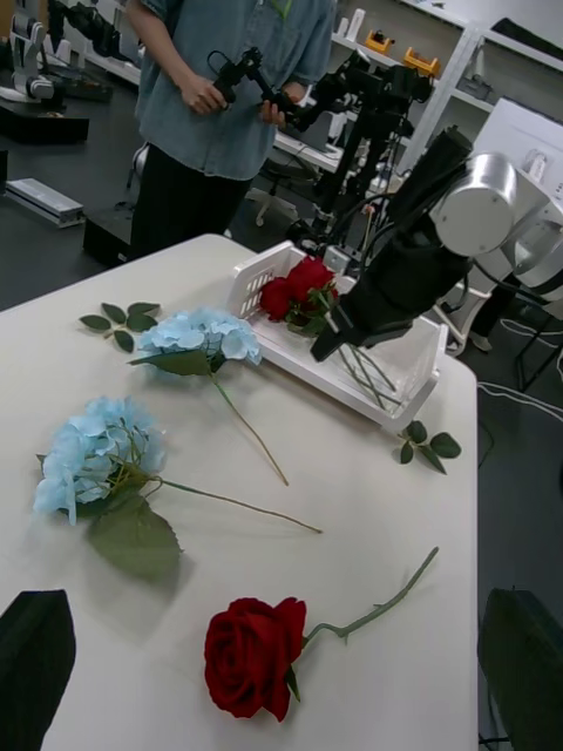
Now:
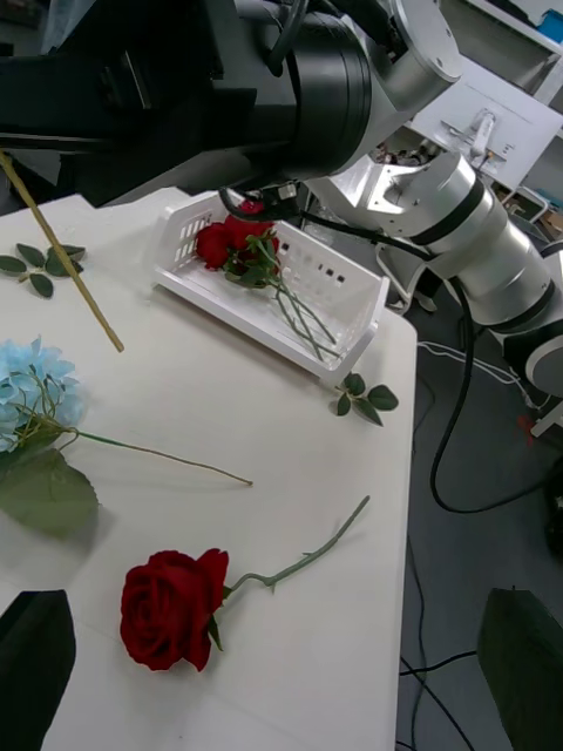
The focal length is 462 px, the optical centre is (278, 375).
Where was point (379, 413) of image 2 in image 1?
[442, 461]
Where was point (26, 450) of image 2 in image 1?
[116, 496]
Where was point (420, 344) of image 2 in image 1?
[477, 386]
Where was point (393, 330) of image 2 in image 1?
[452, 376]
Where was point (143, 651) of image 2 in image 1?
[227, 698]
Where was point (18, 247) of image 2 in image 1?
[103, 306]
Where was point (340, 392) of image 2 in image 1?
[403, 440]
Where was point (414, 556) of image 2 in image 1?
[479, 610]
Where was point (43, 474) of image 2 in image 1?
[131, 520]
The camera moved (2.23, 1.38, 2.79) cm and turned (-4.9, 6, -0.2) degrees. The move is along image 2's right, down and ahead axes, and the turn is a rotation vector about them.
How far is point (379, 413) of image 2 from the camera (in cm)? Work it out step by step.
Same point in image 1: (442, 461)
Lens distortion: small
Without the rotation = (442, 461) rotated by (4.9, -6, 0.2) degrees = (387, 419)
Parallax in x = 387 - 379 = 8 px, too small to triangulate
Depth: about 74.6 cm
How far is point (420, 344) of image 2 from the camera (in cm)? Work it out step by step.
Same point in image 1: (477, 386)
Lens distortion: small
Without the rotation = (477, 386) rotated by (4.9, -6, 0.2) degrees = (422, 347)
Parallax in y = 347 - 344 = 3 px, too small to triangulate
Depth: about 291.2 cm
